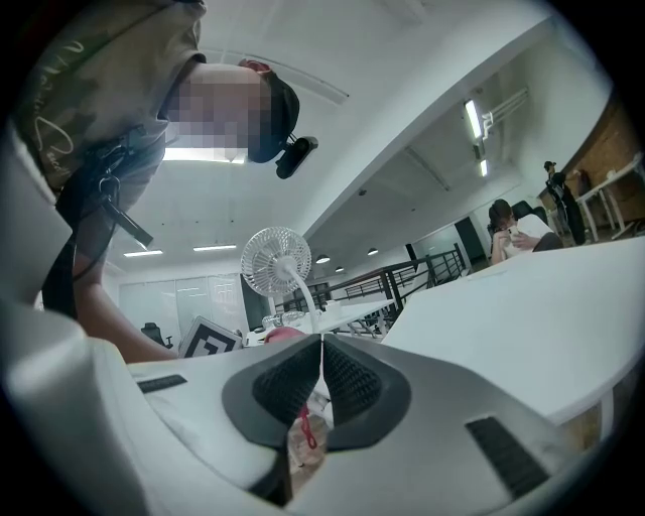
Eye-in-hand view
[request] Find the distance between pixel <236, 226> and the camera. Measure in metres. Reply in plain English.
[reply] It's 4.39 meters away.
[request] How far does pixel <236, 226> sit from the distant fan near <274, 261>, in metres? Reply in plain English.
[reply] Around 4.97 meters.
[request] depth of pixel <411, 222>
Measure in metres. Reply in plain English.
[reply] Close to 5.99 meters.
[request] Q: distance between pixel <411, 222> and pixel <395, 305>, in metres? Reply in plain English.
[reply] About 5.77 meters, straight-line.
[request] whats closer to the camera the distant fan near <274, 261> or pixel <399, 167>
Reply in plain English.
[reply] Looks like the distant fan near <274, 261>.
[request] Please report the distance between the lens and pixel <304, 127>. Measure in metres. Reply in plain English.
[reply] I'd say 2.06 meters.
[request] Distance between pixel <399, 167> and pixel <213, 173> please
Measure in metres. Reply in plain English.
[reply] The distance is about 4.25 meters.
[request] How much distance lies between pixel <242, 296> and pixel <304, 127>, point to point, in metres? Reply in plain English.
[reply] Best guess: 4.97 meters.
